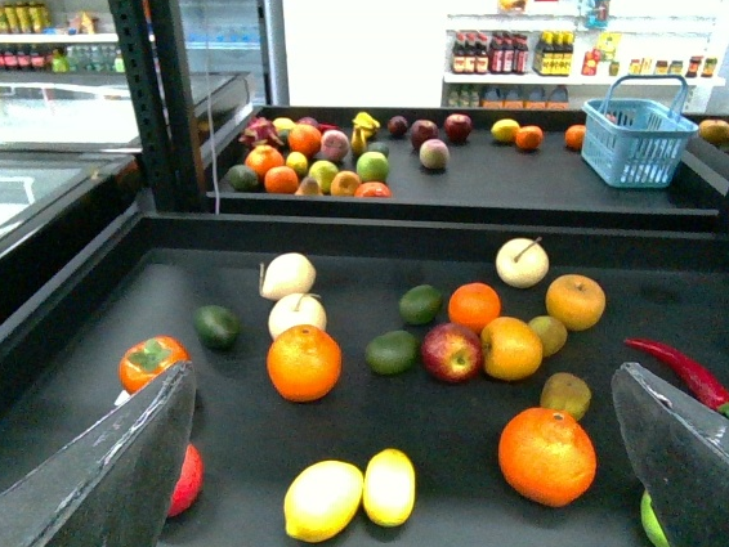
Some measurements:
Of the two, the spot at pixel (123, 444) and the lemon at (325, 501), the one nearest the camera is the spot at pixel (123, 444).
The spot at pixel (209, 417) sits 660 millimeters from the camera.
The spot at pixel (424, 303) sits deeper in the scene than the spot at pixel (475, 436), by 175 millimeters.
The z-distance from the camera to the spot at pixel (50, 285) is 786 millimeters.
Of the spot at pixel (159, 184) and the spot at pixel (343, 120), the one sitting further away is the spot at pixel (343, 120).
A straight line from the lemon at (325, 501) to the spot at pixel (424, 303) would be 367 millimeters long.
